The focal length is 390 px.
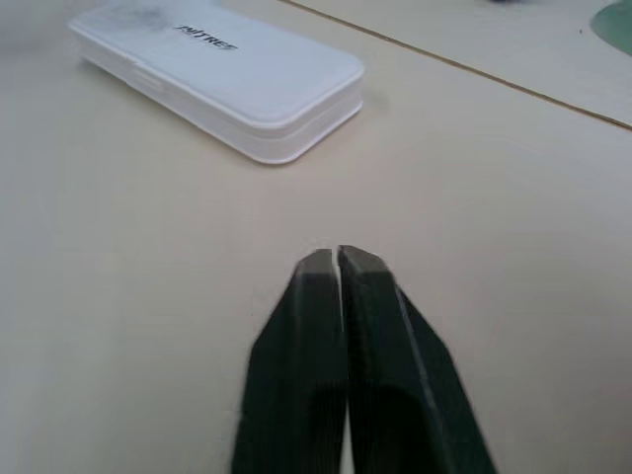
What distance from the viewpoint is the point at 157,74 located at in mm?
188

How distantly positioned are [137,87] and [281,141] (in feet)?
0.311

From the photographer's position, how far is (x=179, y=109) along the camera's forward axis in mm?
193

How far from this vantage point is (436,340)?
6.5cm

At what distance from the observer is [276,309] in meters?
0.070

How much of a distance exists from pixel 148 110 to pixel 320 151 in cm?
10.3

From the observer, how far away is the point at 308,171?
0.189m

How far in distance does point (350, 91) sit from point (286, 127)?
46 millimetres

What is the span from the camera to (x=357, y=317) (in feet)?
0.217

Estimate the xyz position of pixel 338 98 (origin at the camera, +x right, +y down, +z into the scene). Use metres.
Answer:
(0.013, -0.066, 0.185)

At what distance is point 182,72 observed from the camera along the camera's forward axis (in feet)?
0.602

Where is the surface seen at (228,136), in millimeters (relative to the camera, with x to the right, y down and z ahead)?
(-38, -46, 180)

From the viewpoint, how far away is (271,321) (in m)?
0.068

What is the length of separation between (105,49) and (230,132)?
0.094 m

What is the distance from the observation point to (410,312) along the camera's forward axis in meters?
0.067

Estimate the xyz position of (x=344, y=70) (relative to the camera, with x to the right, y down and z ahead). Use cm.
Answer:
(1.6, -7.8, 18.2)
